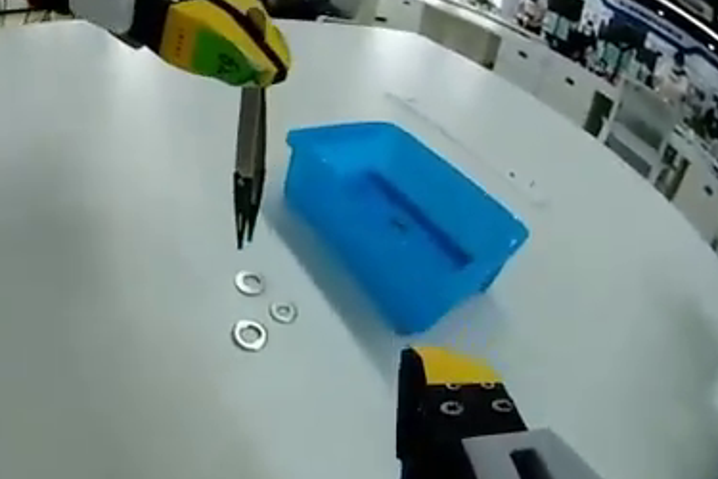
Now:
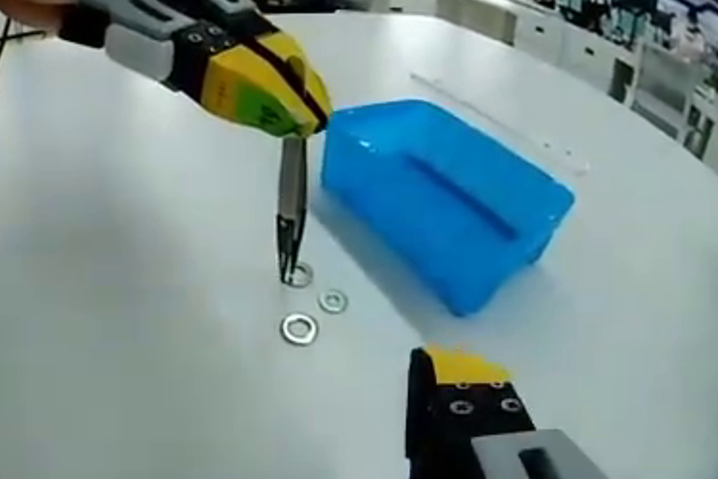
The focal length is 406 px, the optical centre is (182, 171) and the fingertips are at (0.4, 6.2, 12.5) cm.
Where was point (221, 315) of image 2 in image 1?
[176, 316]
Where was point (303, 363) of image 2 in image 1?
[252, 369]
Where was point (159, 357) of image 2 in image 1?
[117, 352]
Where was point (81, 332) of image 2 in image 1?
[46, 322]
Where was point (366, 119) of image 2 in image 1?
[334, 139]
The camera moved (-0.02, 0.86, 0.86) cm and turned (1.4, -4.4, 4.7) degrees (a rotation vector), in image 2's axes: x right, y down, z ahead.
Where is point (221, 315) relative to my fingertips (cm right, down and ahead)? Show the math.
Same point in image 1: (176, 316)
Lens distortion: too large to triangulate
Estimated depth ≈ 19.6 cm
Right of the camera ≈ 2.0 cm
Down from the camera ≈ 7.3 cm
Offset = (right, down, depth) - fingertips = (2.0, 7.3, 19.6) - (0.4, 6.2, 12.5) = (1.6, 1.1, 7.1) cm
Between the fingers? no
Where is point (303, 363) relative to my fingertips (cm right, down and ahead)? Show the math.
Same point in image 1: (252, 369)
Lens distortion: too large to triangulate
Estimated depth ≈ 16.7 cm
Right of the camera ≈ 5.6 cm
Down from the camera ≈ 8.9 cm
Offset = (right, down, depth) - fingertips = (5.6, 8.9, 16.7) - (0.4, 6.2, 12.5) = (5.2, 2.7, 4.2) cm
Between the fingers? no
